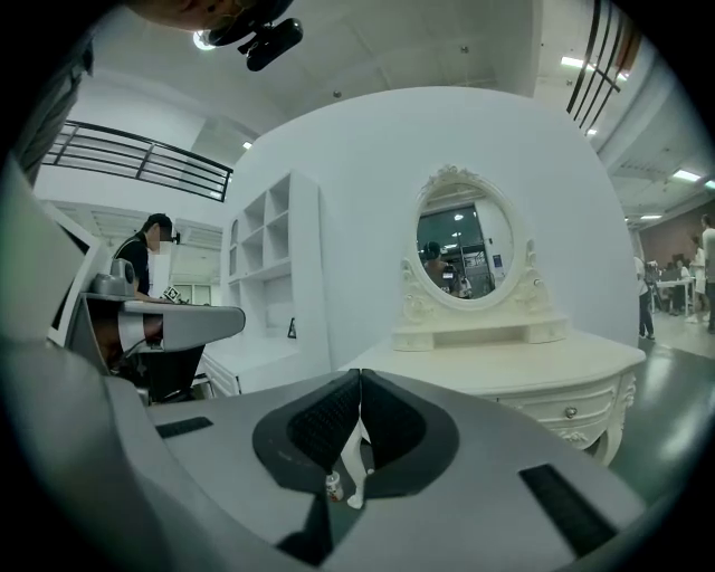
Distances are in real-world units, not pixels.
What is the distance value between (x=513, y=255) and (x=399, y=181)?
705mm

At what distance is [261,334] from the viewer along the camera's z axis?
4.303 ft

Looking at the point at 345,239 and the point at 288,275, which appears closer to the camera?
the point at 345,239

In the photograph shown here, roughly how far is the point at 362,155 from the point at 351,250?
0.683m

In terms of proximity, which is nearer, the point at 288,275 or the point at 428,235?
the point at 428,235

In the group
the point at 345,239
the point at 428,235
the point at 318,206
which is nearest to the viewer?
the point at 428,235

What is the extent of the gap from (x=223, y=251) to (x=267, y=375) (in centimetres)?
228.9

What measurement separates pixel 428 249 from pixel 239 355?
1.133 meters

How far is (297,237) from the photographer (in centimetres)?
94.0

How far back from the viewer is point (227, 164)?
2500 mm

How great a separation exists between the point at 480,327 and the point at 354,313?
2.122ft

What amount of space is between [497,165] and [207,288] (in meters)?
5.199

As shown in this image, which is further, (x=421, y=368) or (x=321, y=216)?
(x=321, y=216)

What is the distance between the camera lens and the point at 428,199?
774 mm

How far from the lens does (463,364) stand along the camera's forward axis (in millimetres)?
455

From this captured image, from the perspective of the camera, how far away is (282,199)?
1.138 meters

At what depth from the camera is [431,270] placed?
2.541 feet

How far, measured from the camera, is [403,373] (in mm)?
471

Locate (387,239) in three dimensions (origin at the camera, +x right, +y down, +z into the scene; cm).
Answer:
(14.5, -25.6, 89.1)

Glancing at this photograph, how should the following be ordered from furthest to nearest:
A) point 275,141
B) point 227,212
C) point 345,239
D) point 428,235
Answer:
point 227,212
point 275,141
point 345,239
point 428,235

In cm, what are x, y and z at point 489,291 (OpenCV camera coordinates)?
(58.0, 2.0, 64.8)

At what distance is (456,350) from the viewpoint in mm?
589

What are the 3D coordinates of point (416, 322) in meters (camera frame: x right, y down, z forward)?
(0.264, 0.170, 0.769)
